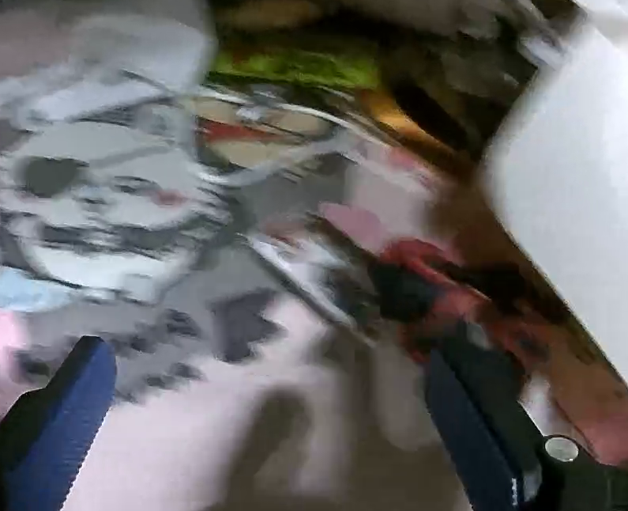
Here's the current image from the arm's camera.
The picture puts the spot at pixel (240, 331) at a depth of 17 centimeters.
The spot at pixel (249, 324) and the spot at pixel (131, 234) are 6 centimeters apart.
The z-distance from the camera to the spot at pixel (168, 263) is 18 centimeters.
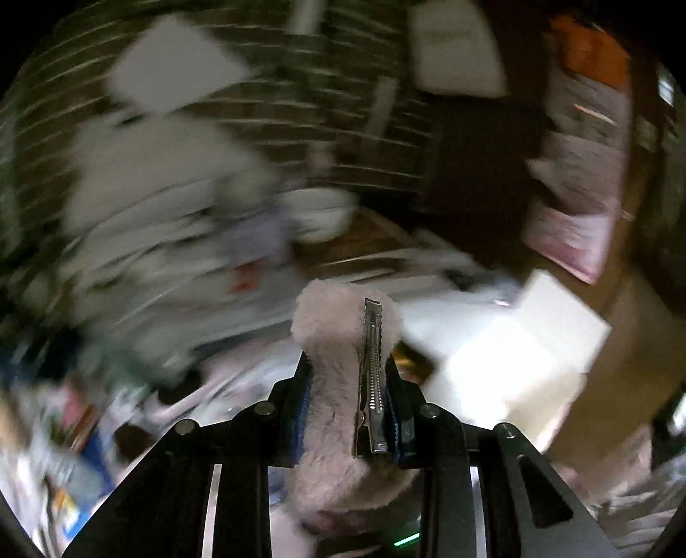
The picture puts the spot at pixel (136, 263) at a depth of 26 centimeters.
The spot at pixel (424, 78) and the spot at pixel (353, 389) are 75 centimeters apart.
The z-distance from the camera to the spot at pixel (345, 253) is 38 centimeters.
